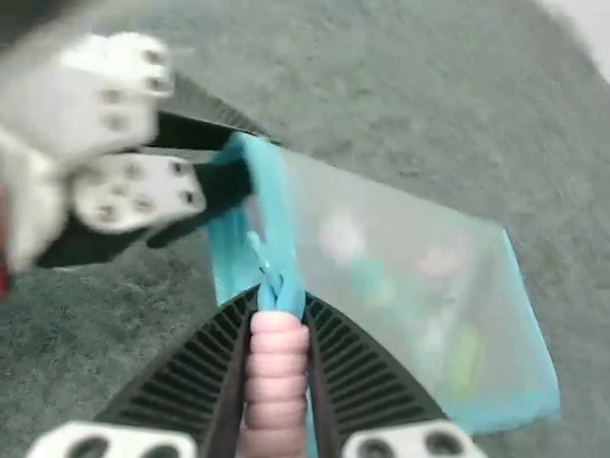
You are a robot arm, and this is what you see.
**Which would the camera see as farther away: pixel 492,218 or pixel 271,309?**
pixel 492,218

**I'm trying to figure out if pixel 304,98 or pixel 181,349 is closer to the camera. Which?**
pixel 181,349

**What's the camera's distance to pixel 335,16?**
13.3 in

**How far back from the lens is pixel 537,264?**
12.4 in

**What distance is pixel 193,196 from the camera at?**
5.9 in

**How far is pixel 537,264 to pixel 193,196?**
10.5 in

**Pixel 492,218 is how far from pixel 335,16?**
7.7 in

